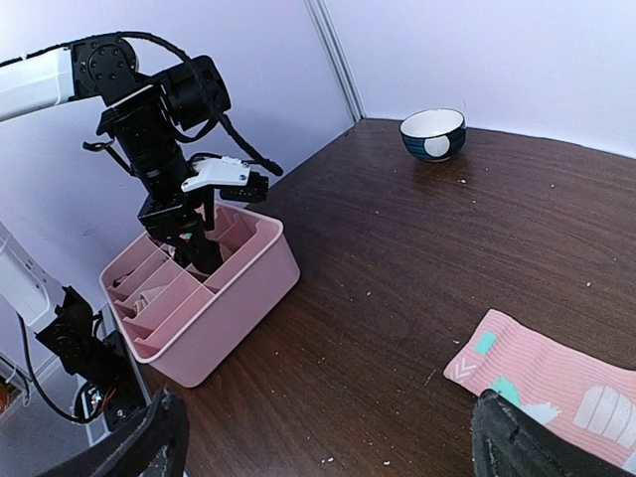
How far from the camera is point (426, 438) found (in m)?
0.240

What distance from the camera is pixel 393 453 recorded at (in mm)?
240

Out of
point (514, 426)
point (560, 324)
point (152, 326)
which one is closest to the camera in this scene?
point (514, 426)

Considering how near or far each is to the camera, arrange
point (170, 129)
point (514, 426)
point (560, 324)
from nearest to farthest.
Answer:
1. point (514, 426)
2. point (560, 324)
3. point (170, 129)

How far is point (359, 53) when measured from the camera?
0.705m

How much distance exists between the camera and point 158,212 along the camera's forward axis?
1.124 feet

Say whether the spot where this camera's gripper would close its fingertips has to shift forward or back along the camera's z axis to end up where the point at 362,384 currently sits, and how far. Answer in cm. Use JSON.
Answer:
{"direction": "forward", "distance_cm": 21.1}

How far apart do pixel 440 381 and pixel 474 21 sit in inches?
22.23

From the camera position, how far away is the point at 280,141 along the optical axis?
0.742m

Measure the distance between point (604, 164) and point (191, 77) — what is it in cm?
57.9

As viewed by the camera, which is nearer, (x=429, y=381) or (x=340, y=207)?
(x=429, y=381)

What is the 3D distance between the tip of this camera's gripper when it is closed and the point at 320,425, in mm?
227

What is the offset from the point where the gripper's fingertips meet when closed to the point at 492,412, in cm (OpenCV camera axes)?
(4.6, -0.5, -1.4)

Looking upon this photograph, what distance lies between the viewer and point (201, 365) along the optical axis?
1.159 feet

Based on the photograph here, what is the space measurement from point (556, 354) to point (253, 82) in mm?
699

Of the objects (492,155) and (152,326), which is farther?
(492,155)

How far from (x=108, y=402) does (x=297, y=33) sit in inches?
31.77

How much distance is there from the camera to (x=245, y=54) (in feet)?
2.051

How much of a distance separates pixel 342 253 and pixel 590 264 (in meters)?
0.317

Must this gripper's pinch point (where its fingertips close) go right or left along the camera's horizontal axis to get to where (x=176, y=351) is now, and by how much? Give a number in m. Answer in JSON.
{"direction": "left", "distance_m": 0.158}

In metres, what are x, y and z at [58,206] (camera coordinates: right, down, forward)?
(-0.477, -0.054, 0.476)

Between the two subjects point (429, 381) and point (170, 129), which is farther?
point (170, 129)

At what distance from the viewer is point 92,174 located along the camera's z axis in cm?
50.5

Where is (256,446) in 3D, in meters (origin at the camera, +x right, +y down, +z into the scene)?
(-0.065, 0.207, 0.283)

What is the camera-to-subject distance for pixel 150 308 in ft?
1.344

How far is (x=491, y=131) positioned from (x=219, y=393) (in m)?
0.617

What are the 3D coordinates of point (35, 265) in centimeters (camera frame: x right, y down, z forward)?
(-35.7, 3.7, 31.1)
